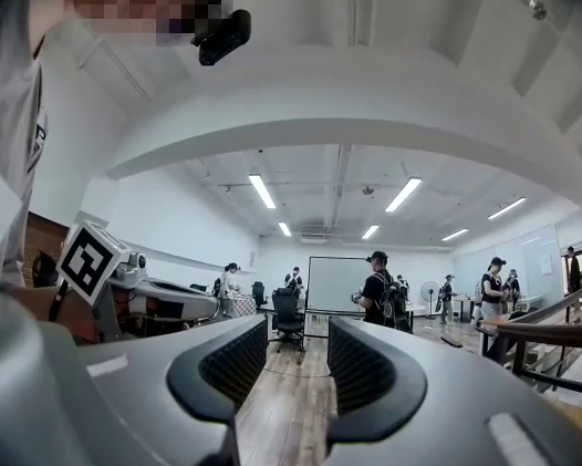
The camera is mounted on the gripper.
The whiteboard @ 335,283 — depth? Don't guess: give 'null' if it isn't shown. approximately 8.7 feet
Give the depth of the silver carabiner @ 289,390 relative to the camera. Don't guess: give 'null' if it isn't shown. null
